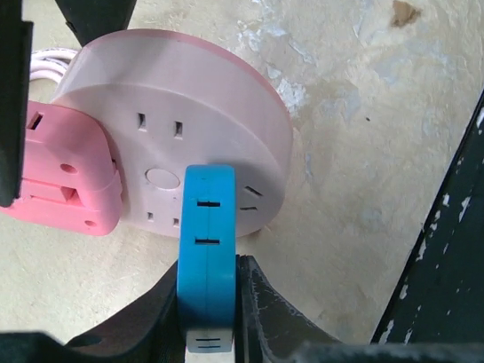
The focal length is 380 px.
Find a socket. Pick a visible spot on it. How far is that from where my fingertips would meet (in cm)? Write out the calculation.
Where the fingertips would meet: at (217, 262), depth ≈ 14.8 cm
Socket: at (186, 107), depth ≈ 11.7 cm
Ahead = object depth - fingertip depth = 11.7 - 14.8 = -3.1 cm
Right of the fingertips ≈ -0.8 cm
Down from the fingertips ≈ -5.2 cm
Straight-line distance = sqrt(ahead^2 + right^2 + down^2) = sqrt((-3.1)^2 + (-0.8)^2 + (-5.2)^2) = 6.1 cm
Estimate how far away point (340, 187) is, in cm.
19.2
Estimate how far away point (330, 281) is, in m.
0.18
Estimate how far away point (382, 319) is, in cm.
17.4
